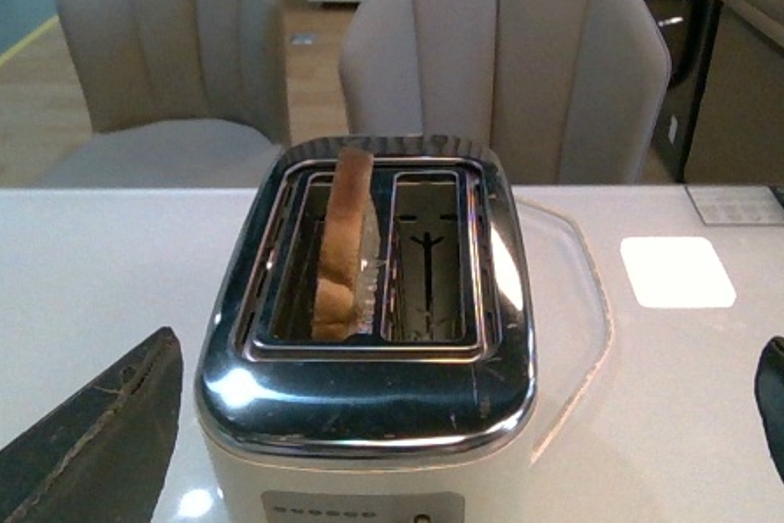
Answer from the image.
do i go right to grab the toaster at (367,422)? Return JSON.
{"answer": false}
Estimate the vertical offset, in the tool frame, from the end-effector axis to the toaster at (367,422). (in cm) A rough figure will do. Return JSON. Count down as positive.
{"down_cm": 15}
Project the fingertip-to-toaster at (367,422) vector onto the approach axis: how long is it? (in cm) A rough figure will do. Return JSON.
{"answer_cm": 12}
